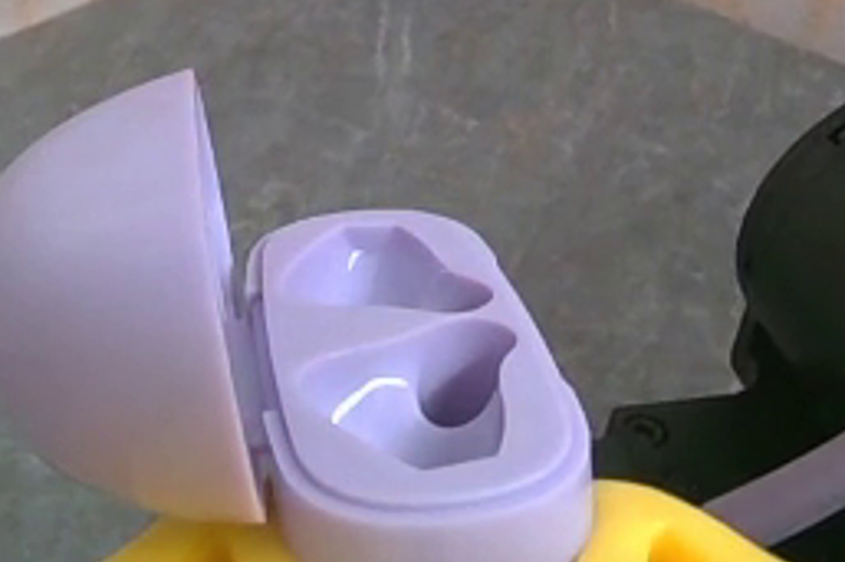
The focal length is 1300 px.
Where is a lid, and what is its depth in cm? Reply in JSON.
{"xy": [100, 261], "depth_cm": 7.3}
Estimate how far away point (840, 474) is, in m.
0.159
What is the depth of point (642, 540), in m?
0.078
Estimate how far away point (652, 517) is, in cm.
8.1
